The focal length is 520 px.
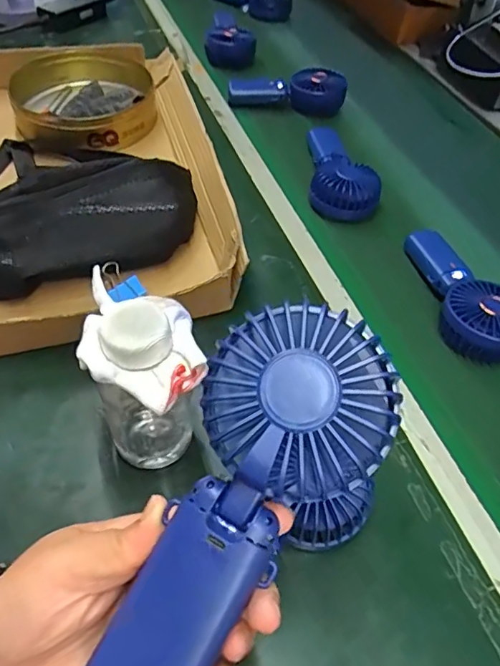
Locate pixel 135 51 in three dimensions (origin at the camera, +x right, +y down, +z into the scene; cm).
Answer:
(-16.4, -40.4, 73.9)

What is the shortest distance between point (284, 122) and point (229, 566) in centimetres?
75.1

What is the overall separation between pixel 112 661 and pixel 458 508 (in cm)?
30.2

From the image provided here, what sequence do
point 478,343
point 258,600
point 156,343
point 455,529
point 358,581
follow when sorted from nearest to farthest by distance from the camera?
point 258,600
point 156,343
point 358,581
point 455,529
point 478,343

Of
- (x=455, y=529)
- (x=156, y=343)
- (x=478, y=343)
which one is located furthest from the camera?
(x=478, y=343)

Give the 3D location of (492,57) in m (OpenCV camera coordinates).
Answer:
(0.392, -0.446, 0.835)

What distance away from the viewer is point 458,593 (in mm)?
364

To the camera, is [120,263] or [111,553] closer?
[111,553]

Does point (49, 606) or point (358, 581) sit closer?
point (49, 606)

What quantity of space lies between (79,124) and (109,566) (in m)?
0.580

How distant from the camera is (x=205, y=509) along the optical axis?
0.211 m

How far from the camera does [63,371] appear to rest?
1.531 ft

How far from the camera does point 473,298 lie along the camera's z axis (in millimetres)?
516

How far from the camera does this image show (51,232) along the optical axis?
1.681ft

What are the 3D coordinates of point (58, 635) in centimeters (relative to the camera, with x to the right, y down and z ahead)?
(-7.7, 12.2, 20.8)

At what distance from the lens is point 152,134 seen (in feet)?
2.357

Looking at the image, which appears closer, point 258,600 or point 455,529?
point 258,600

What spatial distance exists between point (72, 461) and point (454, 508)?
305 mm

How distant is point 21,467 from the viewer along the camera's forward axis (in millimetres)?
401

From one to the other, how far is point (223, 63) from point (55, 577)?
0.864 m

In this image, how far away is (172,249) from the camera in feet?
1.785

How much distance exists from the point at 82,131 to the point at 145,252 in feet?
0.767

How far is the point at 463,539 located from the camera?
39.0 cm
